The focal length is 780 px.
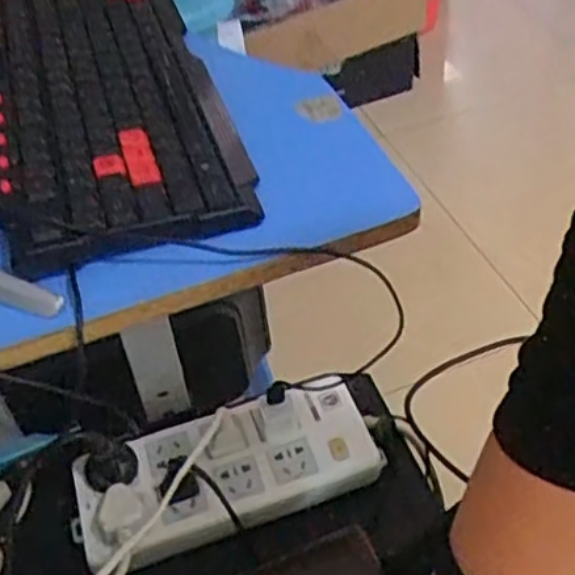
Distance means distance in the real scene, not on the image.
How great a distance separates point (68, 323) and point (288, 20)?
113.8 cm

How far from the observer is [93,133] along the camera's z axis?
0.51m

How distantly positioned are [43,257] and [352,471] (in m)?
0.29

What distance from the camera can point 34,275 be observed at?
1.472 ft

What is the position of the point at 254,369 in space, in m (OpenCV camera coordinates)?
(-0.037, 0.091, 0.886)

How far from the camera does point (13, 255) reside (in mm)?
450

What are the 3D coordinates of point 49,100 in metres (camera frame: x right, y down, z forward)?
(-0.162, -0.127, 0.535)

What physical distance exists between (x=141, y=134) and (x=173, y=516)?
0.28m

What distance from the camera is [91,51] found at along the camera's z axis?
0.56 metres

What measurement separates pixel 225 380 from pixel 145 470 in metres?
0.27

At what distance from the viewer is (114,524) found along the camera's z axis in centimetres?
56.4

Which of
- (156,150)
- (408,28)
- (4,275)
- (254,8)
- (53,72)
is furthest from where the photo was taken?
(408,28)

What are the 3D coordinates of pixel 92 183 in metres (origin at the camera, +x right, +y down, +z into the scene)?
(-0.116, -0.062, 0.472)

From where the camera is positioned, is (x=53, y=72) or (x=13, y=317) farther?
(x=53, y=72)

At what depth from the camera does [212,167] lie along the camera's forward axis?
483 millimetres

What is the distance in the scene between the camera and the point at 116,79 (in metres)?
0.56

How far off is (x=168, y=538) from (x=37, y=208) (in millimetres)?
264

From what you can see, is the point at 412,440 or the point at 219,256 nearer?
the point at 219,256

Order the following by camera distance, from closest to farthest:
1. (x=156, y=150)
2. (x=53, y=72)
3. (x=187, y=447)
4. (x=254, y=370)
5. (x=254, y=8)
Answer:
(x=156, y=150) < (x=53, y=72) < (x=187, y=447) < (x=254, y=370) < (x=254, y=8)

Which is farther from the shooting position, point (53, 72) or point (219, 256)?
point (53, 72)

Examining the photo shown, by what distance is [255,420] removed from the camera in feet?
2.10

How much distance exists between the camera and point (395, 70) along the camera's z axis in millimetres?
1639

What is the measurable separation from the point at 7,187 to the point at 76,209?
2.04 inches
